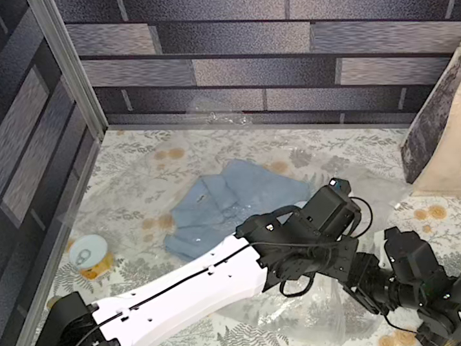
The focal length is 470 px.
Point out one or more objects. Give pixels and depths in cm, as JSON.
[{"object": "white round tape roll", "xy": [87, 251], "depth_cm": 93.4}]
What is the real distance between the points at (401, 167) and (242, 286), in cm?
71.1
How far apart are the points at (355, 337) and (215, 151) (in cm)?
56.9
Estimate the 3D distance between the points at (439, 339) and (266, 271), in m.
0.464
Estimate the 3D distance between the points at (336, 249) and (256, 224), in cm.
17.8
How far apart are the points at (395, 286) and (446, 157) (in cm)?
36.7
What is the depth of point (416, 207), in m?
1.081
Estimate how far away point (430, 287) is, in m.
0.688
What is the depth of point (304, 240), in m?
0.598
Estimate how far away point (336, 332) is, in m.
0.777
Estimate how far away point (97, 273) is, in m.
0.945
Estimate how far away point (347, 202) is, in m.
0.603
